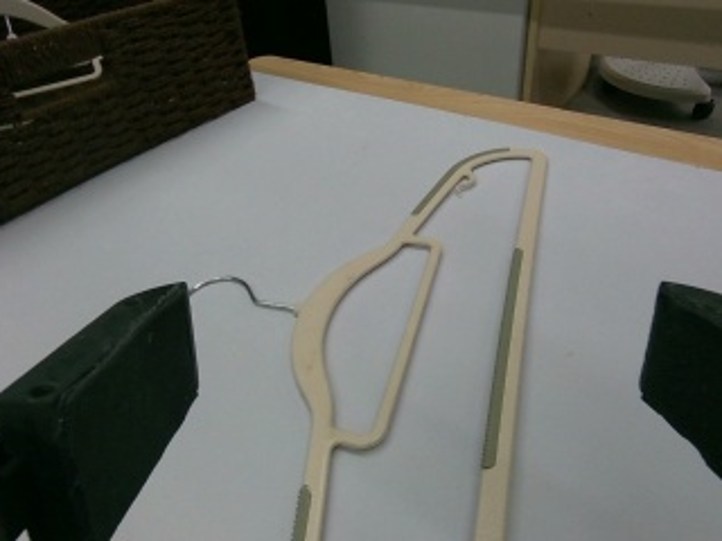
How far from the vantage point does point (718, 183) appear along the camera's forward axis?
33.9cm

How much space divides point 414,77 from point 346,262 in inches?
57.88

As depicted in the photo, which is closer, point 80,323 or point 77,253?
point 80,323

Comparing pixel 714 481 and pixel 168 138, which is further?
pixel 168 138

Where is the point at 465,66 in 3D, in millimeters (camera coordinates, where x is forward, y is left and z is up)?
(1514, -328, 636)

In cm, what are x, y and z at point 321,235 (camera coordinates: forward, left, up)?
(34.9, 2.8, 2.5)

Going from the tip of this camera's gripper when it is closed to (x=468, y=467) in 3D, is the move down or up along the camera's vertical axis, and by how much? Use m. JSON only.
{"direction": "down", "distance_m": 0.079}

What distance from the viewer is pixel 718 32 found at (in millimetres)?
1121

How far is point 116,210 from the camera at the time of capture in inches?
15.99

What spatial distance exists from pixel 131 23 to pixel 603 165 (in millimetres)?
411

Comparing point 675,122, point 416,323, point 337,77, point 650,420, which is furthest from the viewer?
point 675,122

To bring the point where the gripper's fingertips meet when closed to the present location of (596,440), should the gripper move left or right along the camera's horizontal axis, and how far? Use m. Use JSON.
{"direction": "right", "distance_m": 0.092}

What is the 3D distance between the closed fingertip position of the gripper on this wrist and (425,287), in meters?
0.184

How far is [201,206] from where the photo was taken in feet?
1.303

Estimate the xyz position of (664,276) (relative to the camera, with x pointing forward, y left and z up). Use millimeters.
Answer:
(280, -177, -3)

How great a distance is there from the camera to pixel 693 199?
0.329m

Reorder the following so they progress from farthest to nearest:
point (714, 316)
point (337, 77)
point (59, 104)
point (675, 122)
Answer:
point (675, 122), point (337, 77), point (59, 104), point (714, 316)

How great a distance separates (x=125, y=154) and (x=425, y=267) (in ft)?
1.056

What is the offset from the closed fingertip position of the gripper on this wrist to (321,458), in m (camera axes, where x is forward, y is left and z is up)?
(0.107, 0.029, -0.077)

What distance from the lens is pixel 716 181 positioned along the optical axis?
13.46 inches

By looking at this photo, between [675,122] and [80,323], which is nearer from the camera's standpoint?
[80,323]

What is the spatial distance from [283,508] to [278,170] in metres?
0.291

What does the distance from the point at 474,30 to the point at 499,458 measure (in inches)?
58.40

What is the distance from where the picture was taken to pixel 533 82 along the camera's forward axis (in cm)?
145.0

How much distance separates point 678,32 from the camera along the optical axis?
1172mm

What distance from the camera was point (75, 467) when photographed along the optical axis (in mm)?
62

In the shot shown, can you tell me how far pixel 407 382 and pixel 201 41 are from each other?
1.326ft
